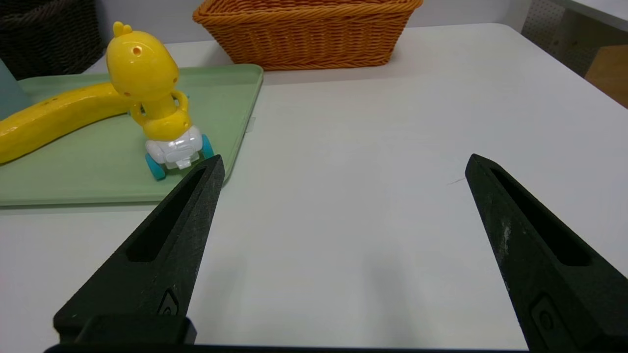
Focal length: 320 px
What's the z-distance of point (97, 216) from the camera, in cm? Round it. About 26 cm.
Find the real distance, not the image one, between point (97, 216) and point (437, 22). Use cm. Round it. About 59 cm.
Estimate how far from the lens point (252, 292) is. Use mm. About 204 mm.
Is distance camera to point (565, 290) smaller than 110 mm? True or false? True.
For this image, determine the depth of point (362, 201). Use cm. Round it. About 26 cm.
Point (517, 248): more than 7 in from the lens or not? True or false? False.
